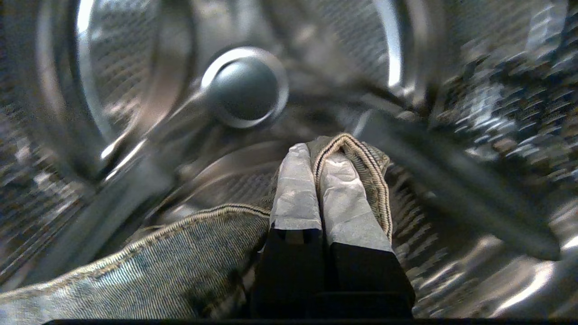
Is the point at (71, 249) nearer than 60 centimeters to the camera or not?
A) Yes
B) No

A) Yes

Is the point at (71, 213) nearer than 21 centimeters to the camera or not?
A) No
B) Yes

A) No

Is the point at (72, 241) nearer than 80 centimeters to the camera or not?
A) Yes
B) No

A) Yes

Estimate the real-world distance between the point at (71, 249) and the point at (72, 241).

1.3 centimeters

